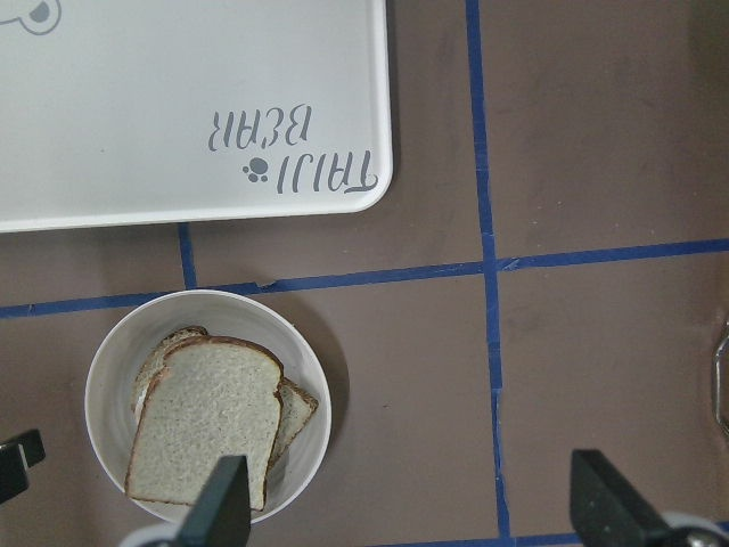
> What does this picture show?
A robot gripper's view of a brown surface marked with blue tape, with a white tray printed with upside-down lettering and a round white dish of sliced bread.
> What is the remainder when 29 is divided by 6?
The remainder is 5
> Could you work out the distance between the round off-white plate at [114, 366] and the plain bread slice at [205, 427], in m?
approximately 0.096 metres
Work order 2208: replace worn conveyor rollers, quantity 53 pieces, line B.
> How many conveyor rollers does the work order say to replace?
The work order says to replace 53 pieces.
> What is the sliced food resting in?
A round white dish
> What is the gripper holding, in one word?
Nothing
